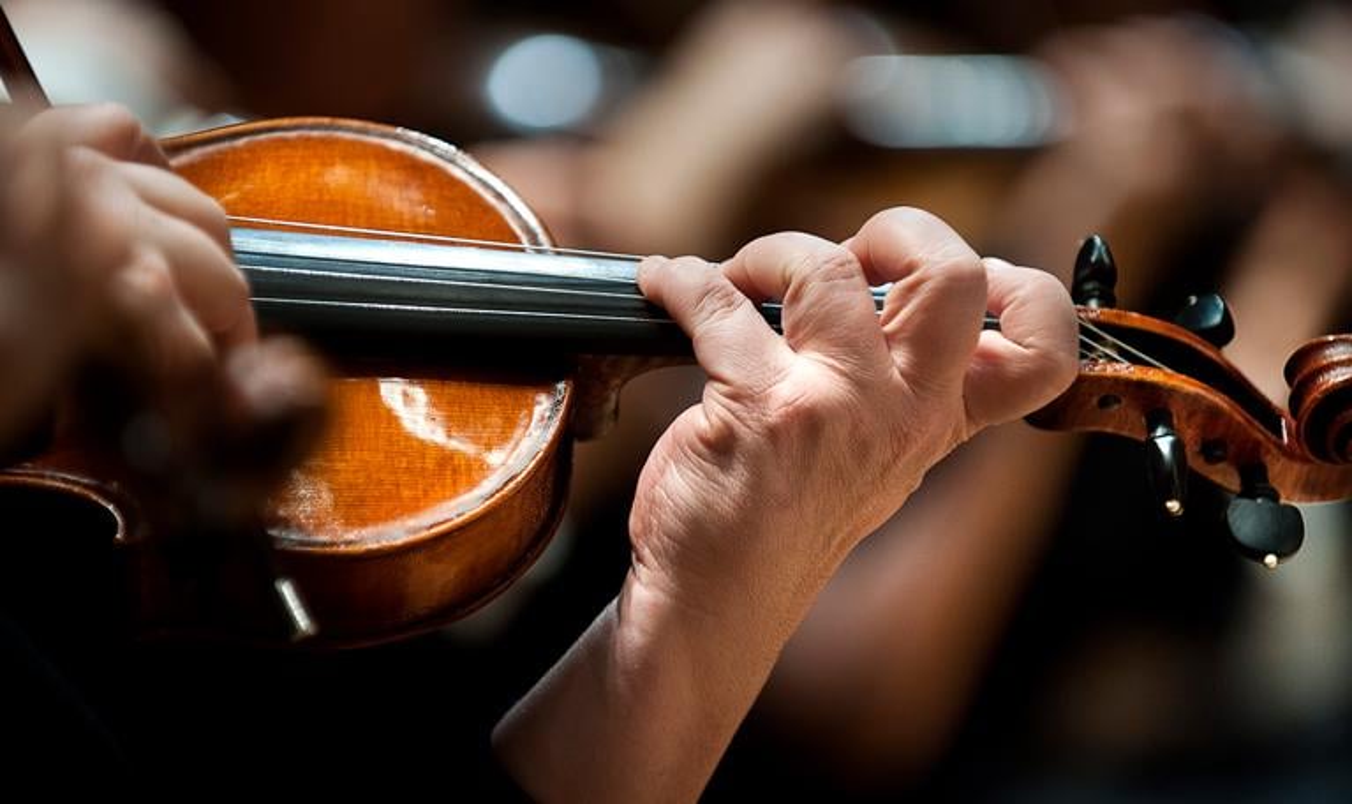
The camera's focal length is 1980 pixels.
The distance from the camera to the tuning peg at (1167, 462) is 0.468m.
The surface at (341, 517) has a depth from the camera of 0.426m.
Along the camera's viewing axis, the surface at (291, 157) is 0.496m out.
